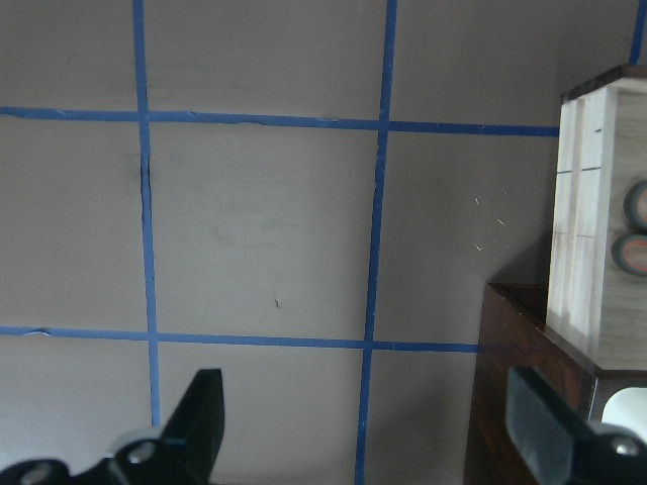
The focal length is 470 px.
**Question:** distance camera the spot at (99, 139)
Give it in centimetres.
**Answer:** 47.9 cm

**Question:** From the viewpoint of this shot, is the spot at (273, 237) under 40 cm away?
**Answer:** No

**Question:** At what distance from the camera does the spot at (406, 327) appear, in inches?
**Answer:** 20.2 in

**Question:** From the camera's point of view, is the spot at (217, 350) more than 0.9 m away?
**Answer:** No

